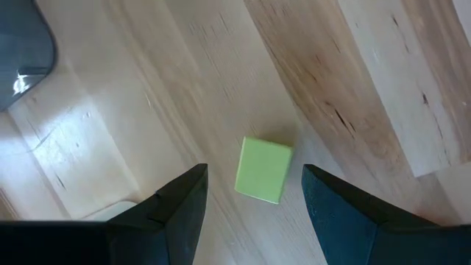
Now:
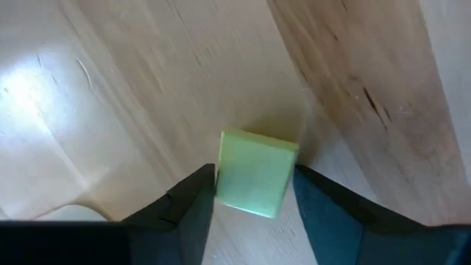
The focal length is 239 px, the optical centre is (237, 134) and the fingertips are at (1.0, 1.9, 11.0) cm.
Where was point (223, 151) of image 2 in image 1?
[243, 153]
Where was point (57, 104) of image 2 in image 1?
[125, 123]
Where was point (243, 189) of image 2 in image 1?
[255, 181]
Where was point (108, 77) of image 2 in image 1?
[163, 104]
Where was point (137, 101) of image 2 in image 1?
[182, 120]
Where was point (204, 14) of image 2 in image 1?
[231, 64]
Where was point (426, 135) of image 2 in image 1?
[380, 141]
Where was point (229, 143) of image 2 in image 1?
[247, 147]
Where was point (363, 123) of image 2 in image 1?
[337, 133]
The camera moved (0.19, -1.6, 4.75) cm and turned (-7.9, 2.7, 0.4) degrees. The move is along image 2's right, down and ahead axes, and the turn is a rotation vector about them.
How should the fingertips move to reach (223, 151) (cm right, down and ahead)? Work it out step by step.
Same point in image 1: (243, 153)
Lens distortion: small
Without the rotation = (243, 153) rotated by (7.9, -2.7, -0.4) degrees = (232, 120)
Disparity in y = 120 − 151 = -31 px
Pixels from centre = 120 − 134 = -14 px
Depth = (focal length × move down − pixels from centre × move ahead) / disparity = (239 × (-1.6) − (-14) × 4.75) / (-31) = (-382.4 − (-66.5)) / (-31) = -315.9 / (-31) = 10.2 cm
Right of the camera = (x − centre x) × depth / focal length = (223 − 237) × 10.2 / 239 = -0.6 cm
Down from the camera = (y − centre y) × depth / focal length = (151 − 134) × 10.2 / 239 = 0.7 cm
Offset = (right, down, depth) − fingertips = (-0.6, 0.7, 10.2) − (1.0, 1.9, 11.0) = (-1.6, -1.2, -0.8) cm
Would closing now pinch that exact spot? maybe
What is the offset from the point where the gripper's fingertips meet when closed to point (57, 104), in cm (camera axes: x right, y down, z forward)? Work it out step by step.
Same point in image 1: (125, 123)
Lens distortion: small
Without the rotation = (125, 123) rotated by (7.9, -2.7, -0.4) degrees = (109, 90)
Disparity in x = 109 − 57 = 52 px
Pixels from centre = 109 − 237 = -128 px
Depth = (focal length × move right − pixels from centre × move ahead) / disparity = (239 × 0.19 − (-128) × 4.75) / 52 = (45.41 − (-608)) / 52 = 653.41 / 52 = 12.6 cm
Right of the camera = (x − centre x) × depth / focal length = (57 − 237) × 12.6 / 239 = -9.5 cm
Down from the camera = (y − centre y) × depth / focal length = (104 − 134) × 12.6 / 239 = -1.6 cm
Offset = (right, down, depth) − fingertips = (-9.5, -1.6, 12.6) − (1.0, 1.9, 11.0) = (-10.5, -3.5, 1.6) cm
Would closing now pinch that exact spot? no
